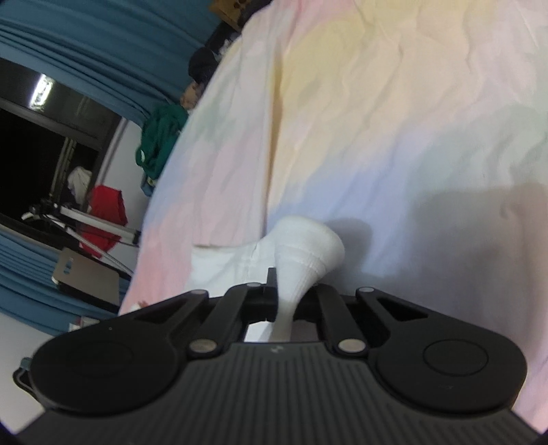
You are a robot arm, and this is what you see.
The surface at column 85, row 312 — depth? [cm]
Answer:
Approx. 155.1 cm.
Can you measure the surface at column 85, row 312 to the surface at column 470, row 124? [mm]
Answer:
Approx. 2401 mm.
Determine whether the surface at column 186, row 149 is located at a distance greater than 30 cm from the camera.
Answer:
Yep.
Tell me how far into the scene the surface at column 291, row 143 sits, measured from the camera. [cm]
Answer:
Approx. 27.5 cm.
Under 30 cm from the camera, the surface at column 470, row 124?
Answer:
Yep.
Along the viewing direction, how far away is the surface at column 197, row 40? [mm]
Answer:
Approx. 1363 mm.
